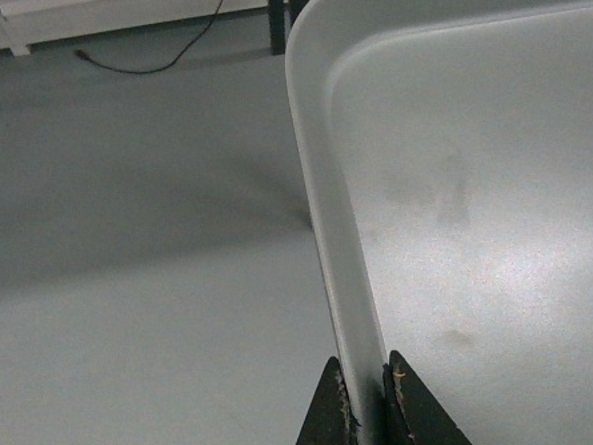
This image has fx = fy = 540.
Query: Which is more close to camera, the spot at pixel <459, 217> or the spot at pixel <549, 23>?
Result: spot at pixel <459, 217>
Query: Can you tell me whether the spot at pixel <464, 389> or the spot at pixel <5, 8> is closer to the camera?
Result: spot at pixel <464, 389>
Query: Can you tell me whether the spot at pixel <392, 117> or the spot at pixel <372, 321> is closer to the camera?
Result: spot at pixel <372, 321>
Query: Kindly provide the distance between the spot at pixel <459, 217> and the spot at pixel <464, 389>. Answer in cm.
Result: 3.7
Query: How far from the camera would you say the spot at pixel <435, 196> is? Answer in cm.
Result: 11.6
